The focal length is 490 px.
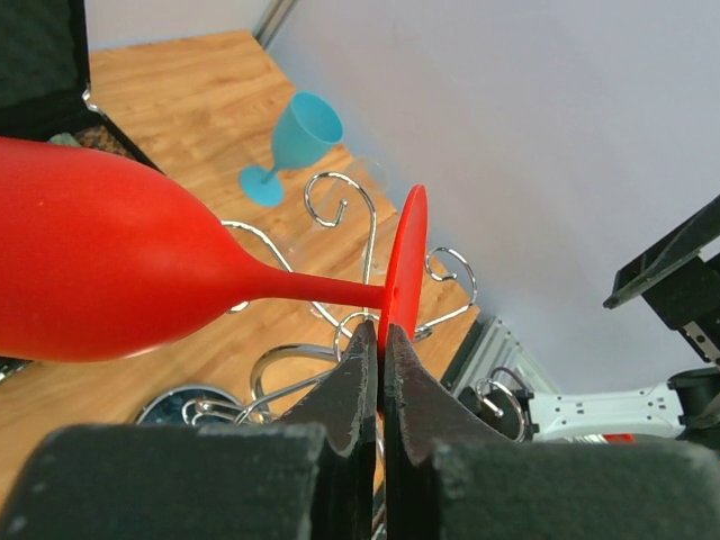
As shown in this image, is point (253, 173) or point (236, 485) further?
point (253, 173)

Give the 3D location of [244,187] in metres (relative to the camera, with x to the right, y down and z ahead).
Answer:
(-0.173, -0.124, 0.743)

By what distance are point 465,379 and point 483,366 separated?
6.2 cm

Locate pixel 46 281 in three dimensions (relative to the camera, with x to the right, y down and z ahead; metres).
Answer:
(-0.092, 0.003, 0.147)

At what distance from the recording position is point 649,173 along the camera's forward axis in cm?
72.8

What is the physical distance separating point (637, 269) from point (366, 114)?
68.1 cm

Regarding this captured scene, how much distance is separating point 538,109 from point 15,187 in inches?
30.36

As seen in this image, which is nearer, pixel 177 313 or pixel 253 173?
pixel 177 313

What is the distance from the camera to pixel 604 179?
765 mm

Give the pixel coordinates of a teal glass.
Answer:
(293,141)

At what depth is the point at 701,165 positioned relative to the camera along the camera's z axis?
687mm

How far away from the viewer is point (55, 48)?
54.7 centimetres

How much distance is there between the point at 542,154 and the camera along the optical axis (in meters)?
0.800

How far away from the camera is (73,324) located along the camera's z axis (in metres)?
0.152

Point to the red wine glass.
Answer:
(45, 249)

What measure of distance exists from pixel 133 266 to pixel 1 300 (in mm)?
39

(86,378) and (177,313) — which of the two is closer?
(177,313)

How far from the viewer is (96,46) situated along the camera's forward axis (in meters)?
0.693

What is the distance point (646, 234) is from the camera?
30.26 inches
